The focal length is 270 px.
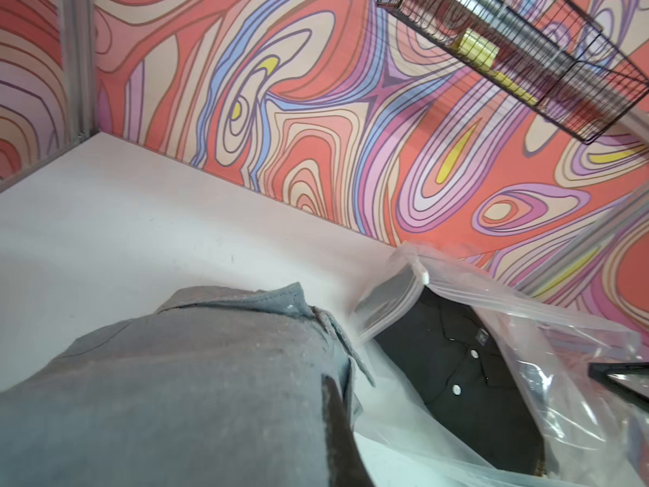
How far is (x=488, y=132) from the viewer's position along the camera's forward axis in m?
0.608

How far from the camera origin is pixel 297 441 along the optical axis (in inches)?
3.25

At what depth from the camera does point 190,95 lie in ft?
1.695

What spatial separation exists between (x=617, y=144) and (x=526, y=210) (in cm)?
20.4

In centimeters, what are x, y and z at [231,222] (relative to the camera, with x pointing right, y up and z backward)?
(-17.7, 3.8, -50.3)

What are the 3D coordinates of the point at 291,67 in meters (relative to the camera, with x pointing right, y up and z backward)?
(-0.065, 0.311, -0.505)

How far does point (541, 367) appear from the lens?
36.2 cm

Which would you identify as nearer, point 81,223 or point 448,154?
point 81,223

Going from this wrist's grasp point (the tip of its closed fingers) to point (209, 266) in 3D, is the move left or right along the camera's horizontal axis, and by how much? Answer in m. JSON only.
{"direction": "left", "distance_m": 0.173}

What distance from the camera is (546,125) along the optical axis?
0.606 metres

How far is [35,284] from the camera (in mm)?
283

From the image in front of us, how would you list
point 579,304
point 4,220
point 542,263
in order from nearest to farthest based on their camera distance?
point 4,220
point 579,304
point 542,263

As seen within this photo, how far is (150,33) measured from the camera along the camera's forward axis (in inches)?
17.89

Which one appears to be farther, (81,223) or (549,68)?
(549,68)

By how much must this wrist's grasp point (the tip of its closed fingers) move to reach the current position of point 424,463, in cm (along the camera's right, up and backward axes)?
(12.9, -20.6, -25.3)

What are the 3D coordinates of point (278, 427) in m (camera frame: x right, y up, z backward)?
(-0.012, -0.045, -0.070)

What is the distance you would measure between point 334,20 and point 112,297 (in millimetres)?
527

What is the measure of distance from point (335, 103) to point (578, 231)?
72.9cm

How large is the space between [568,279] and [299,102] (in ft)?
2.756

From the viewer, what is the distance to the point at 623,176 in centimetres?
67.8

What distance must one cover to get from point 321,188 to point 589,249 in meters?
0.730

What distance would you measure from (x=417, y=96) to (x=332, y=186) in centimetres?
24.5

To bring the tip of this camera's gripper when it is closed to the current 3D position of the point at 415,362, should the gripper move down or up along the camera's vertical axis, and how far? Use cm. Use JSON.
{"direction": "down", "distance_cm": 10.9}

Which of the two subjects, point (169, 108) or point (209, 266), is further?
point (169, 108)

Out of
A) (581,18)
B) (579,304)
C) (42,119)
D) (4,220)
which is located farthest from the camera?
(579,304)

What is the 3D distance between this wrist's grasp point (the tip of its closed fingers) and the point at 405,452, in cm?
34.4

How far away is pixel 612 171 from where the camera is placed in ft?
2.200
